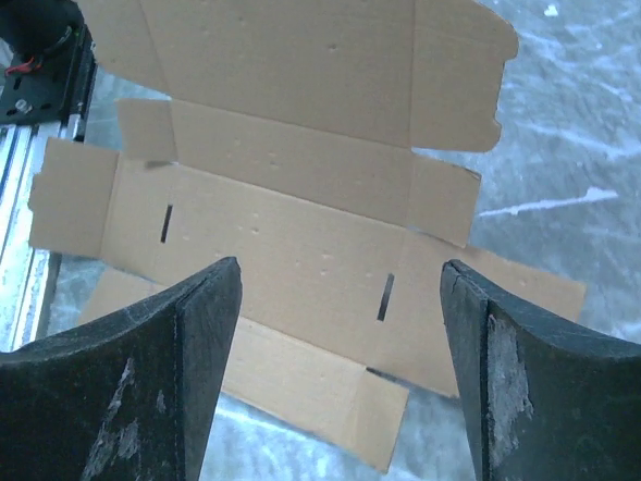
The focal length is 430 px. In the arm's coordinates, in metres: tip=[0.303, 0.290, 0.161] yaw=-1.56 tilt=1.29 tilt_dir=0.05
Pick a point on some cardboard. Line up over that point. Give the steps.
Cardboard: at (306, 72)
Spot straight below the gripper: (379, 324)
Offset right in the image ≈ -0.030 m
Offset up in the image ≈ 0.118 m
Image right, in the arm's axes = (cos(yaw), sin(yaw)) = (cos(-1.56), sin(-1.56)) = (0.011, -1.000)
Image up, in the arm's axes = (-sin(yaw), cos(yaw)) = (1.000, 0.011)
Move = offset right × image right + offset up × image up = -0.030 × (0.011, -1.000) + 0.118 × (1.000, 0.011) = (0.118, 0.031) m
Target = tip + move = (0.303, 0.290) + (0.118, 0.031) = (0.421, 0.321) m
Distance to move = √(0.118² + 0.031²) = 0.122 m
Lined up before the move (within 0.02 m)? 0.122 ≥ 0.02, so no
